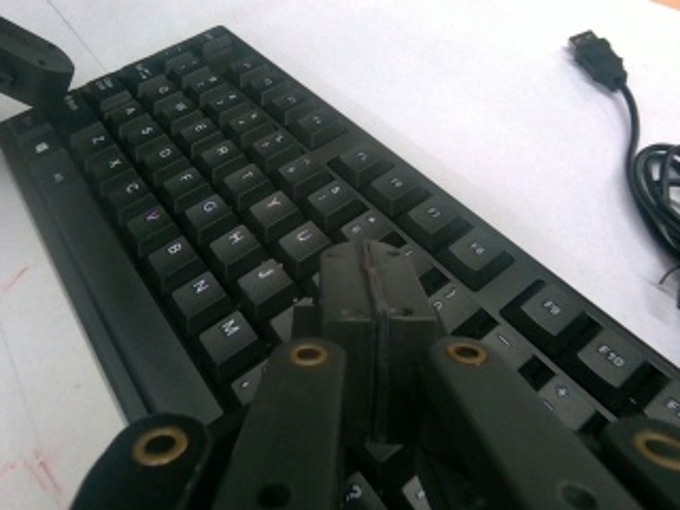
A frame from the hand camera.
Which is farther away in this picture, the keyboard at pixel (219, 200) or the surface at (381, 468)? The keyboard at pixel (219, 200)
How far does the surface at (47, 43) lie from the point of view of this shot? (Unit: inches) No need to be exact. Roughly 7 in
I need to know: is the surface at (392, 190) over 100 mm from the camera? Yes
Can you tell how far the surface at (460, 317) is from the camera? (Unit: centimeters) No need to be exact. Roughly 14 cm
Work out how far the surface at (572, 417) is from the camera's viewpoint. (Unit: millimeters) Roughly 118 mm
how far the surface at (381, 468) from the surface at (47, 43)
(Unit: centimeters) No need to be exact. Roughly 21 cm
